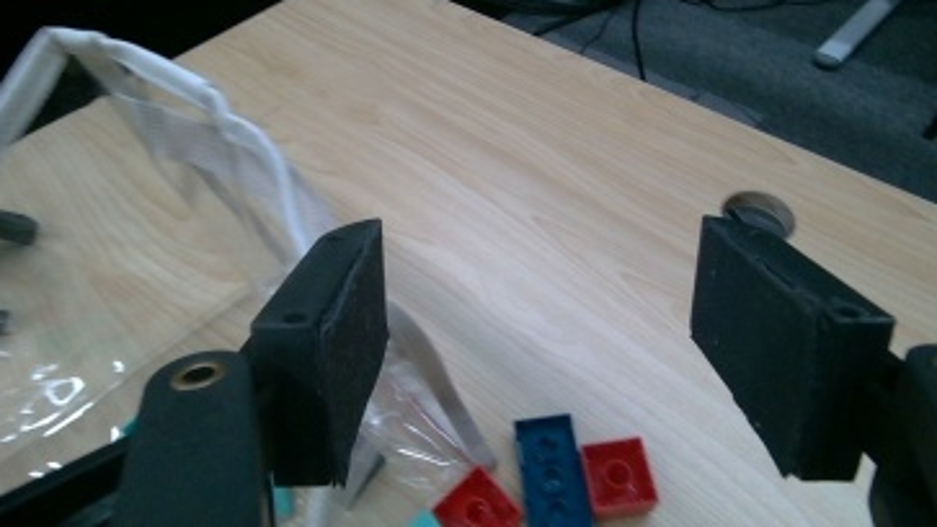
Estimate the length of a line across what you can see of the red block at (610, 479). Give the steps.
Physical size ≈ 3.2 cm
Endpoints: (586, 484), (650, 472)
Size in the image = √((650 − 586)² + (484 − 472)²) = 65 px
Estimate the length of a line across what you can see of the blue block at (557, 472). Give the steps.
Physical size ≈ 3.0 cm
Endpoints: (523, 477), (582, 469)
Size in the image = √((582 − 523)² + (477 − 469)²) = 60 px
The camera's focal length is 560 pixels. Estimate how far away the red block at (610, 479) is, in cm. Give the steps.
Distance from the camera = focal length × physical size / size in the image = 560 × 3.2 / 65 = 27.6 cm
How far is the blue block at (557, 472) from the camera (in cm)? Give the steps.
Distance from the camera = focal length × physical size / size in the image = 560 × 3.0 / 60 = 28.0 cm
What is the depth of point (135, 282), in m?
0.395
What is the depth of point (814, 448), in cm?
7.2
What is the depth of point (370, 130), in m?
0.481
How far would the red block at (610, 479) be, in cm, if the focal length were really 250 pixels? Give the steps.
Distance from the camera = focal length × physical size / size in the image = 250 × 3.2 / 65 = 12.3 cm
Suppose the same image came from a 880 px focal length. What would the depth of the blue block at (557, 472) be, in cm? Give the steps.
Distance from the camera = focal length × physical size / size in the image = 880 × 3.0 / 60 = 44.0 cm
